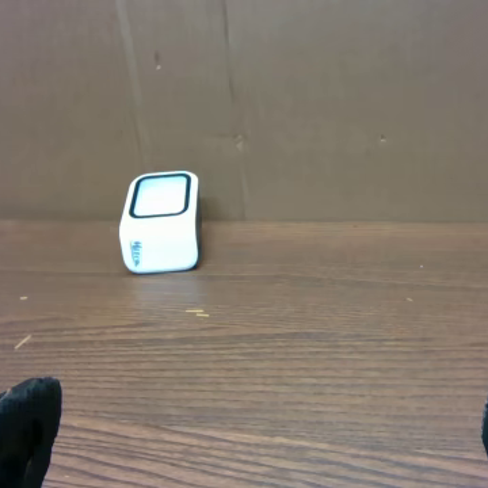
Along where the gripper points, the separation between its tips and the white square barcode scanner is 401 millimeters.
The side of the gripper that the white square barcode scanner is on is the left.
